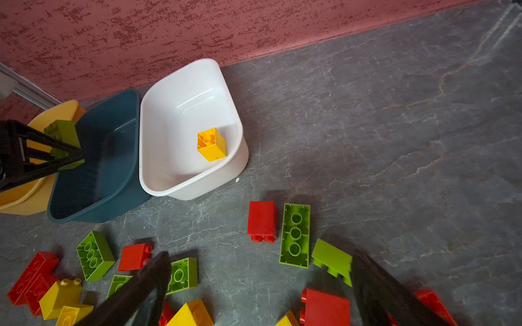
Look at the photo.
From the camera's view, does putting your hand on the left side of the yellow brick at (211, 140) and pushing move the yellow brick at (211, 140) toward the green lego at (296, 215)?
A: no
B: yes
B
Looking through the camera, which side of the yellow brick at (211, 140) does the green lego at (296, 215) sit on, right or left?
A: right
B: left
A
